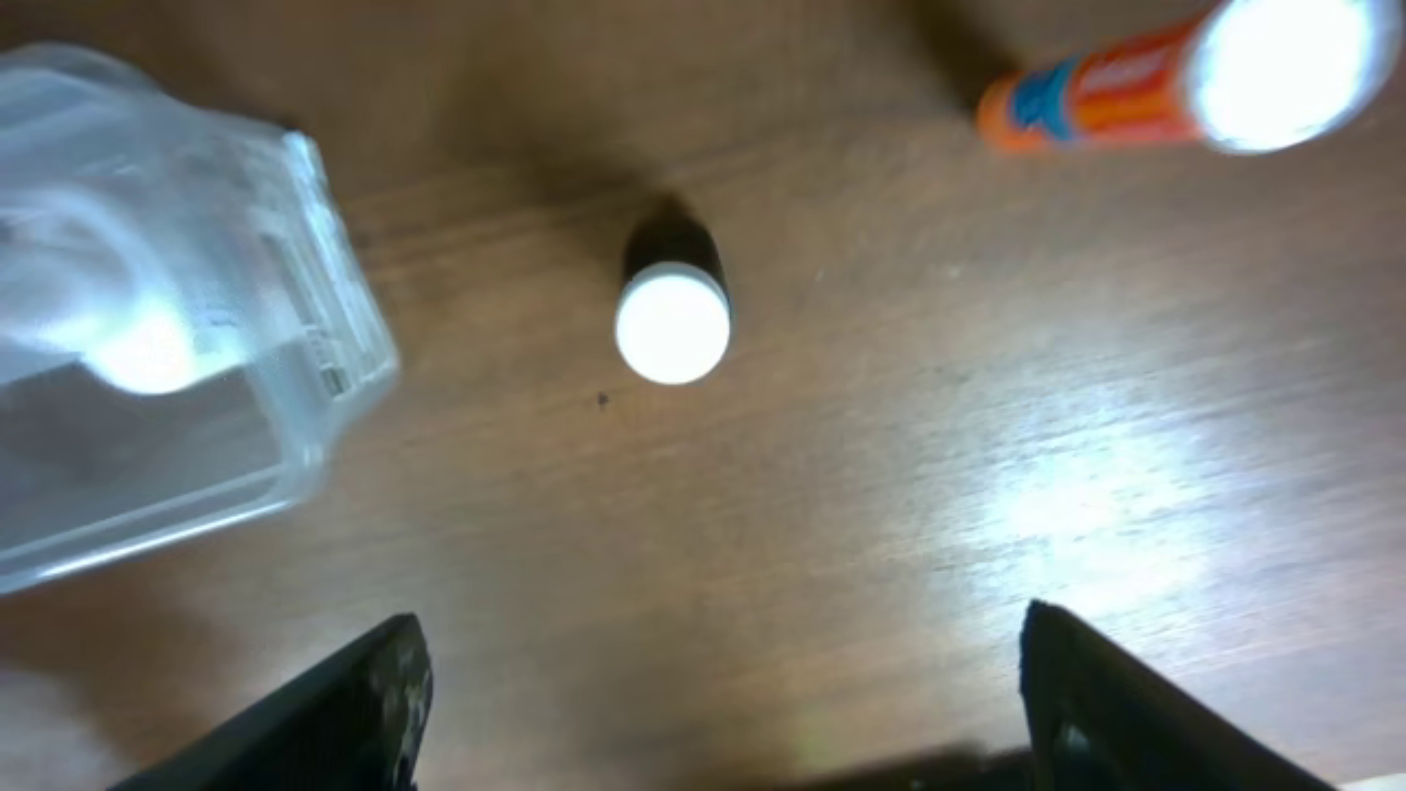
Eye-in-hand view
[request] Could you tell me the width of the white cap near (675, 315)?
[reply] 3 centimetres
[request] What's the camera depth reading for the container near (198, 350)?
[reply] 21 centimetres
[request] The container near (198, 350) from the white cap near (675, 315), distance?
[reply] 14 centimetres
